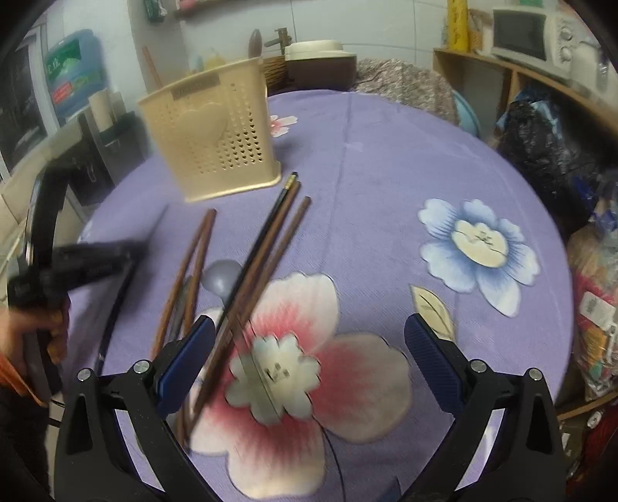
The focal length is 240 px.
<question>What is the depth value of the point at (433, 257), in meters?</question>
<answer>0.187 m</answer>
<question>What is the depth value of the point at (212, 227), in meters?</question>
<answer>0.243 m</answer>
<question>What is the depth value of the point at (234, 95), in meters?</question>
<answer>0.189 m</answer>
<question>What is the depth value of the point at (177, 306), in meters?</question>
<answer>0.181 m</answer>
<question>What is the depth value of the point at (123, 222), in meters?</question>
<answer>0.282 m</answer>
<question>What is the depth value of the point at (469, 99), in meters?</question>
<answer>0.840 m</answer>
